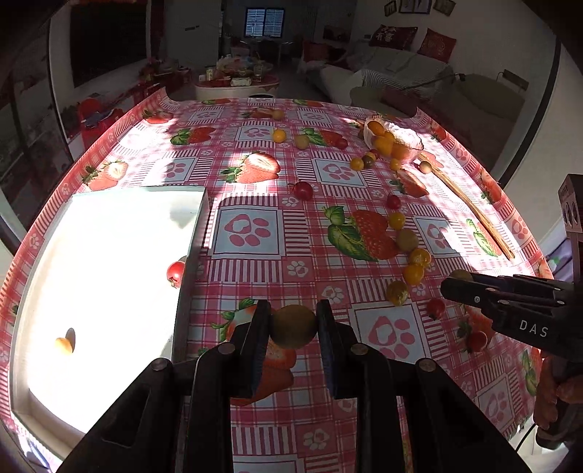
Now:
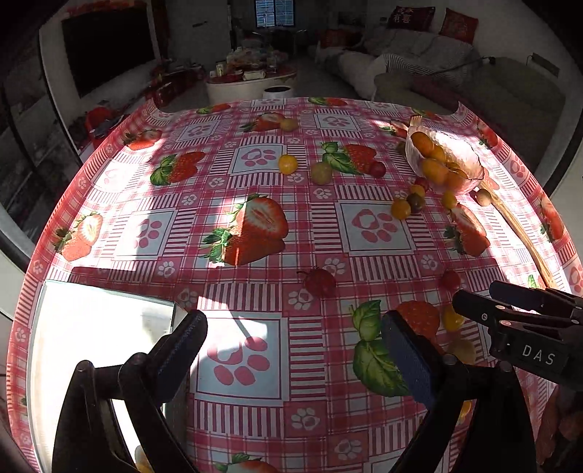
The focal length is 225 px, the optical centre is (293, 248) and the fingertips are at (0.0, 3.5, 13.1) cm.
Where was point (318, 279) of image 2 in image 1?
[302, 189]
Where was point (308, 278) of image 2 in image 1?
[294, 188]
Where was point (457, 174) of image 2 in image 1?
[400, 146]
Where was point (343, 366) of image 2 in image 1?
[321, 237]
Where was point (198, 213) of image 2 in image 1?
[215, 159]
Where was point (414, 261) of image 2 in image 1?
[366, 191]
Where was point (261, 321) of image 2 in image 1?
[263, 211]
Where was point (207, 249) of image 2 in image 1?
[223, 176]
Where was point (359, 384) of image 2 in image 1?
[334, 248]
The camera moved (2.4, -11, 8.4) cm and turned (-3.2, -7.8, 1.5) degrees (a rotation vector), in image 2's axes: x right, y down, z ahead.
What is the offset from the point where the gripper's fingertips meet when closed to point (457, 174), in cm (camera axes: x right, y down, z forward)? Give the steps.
Same point in image 1: (400, 146)
Lens distortion: too large to triangulate
Estimated depth ≈ 20.4 cm
Right of the camera ≈ 19.4 cm
Down from the camera ≈ -8.9 cm
Offset = (right, down, depth) - fingertips = (19.4, -8.9, 20.4) - (0.0, 3.5, 13.1) = (19.4, -12.4, 7.3) cm
Between the fingers? no
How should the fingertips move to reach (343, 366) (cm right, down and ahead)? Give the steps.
Same point in image 1: (321, 237)
Lens distortion: too large to triangulate
Estimated depth ≈ 14.3 cm
Right of the camera ≈ 3.5 cm
Down from the camera ≈ 8.5 cm
Offset = (right, down, depth) - fingertips = (3.5, 8.5, 14.3) - (0.0, 3.5, 13.1) = (3.5, 5.0, 1.2) cm
Between the fingers? no
